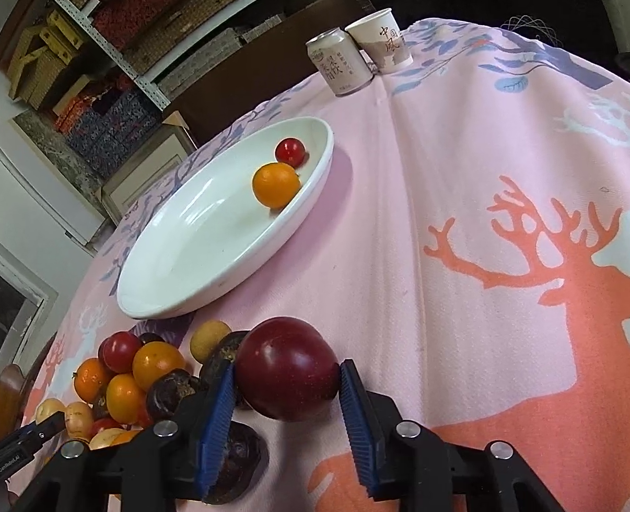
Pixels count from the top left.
**Could you work out the distance between the can near (339, 64) and the small red fruit near (289, 151)? In cm, please. Just the number.**
18.8

**Which of the dark red fruit near (289, 366) and the plate near (193, 244) is at the greater distance from the camera?**
plate

**Report the depth value at the small red fruit near (289, 151). In cm, please. Just the number.**
28.7

**Find the distance between the spot at pixel (178, 381) and the spot at pixel (451, 269). In cm, please. Just the number.**
15.2

**In the actual world, the dark red fruit near (289, 366) is how far from the plate near (193, 244)? In cm, please. Just the number.**
24.5

**Find the distance between the can near (339, 64) and the camera. In cm, please. Just the number.**
37.1

**What distance separates the spot at pixel (451, 269) from the camera? In cm, please. Just the number.**
13.8

